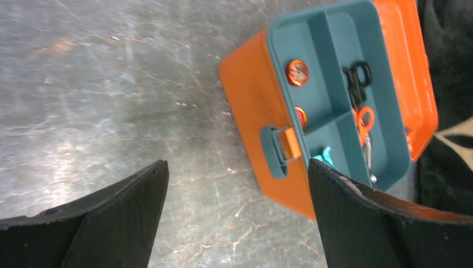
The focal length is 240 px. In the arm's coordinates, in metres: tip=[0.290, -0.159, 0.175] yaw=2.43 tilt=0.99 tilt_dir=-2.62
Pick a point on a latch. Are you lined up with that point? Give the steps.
Latch: at (273, 152)
Spot straight below the gripper: (178, 154)
Offset right in the image ≈ 0.051 m
Offset up in the image ≈ 0.005 m
Image right, in the arm's axes = (cos(yaw), sin(yaw)) = (cos(2.43), sin(2.43)) = (-0.757, 0.653)
Image up, in the arm's axes = (-sin(yaw), cos(yaw)) = (-0.653, -0.757)
Move = offset right * image right + offset up * image up = 0.051 * (-0.757, 0.653) + 0.005 * (-0.653, -0.757) = (-0.042, 0.030) m
New position = tip + move = (0.290, -0.159) + (-0.042, 0.030) = (0.248, -0.129) m
Length of the move = sqrt((-0.042)^2 + 0.030^2) = 0.052 m
Lined up (within 0.02 m)? 0.052 >= 0.02, so no
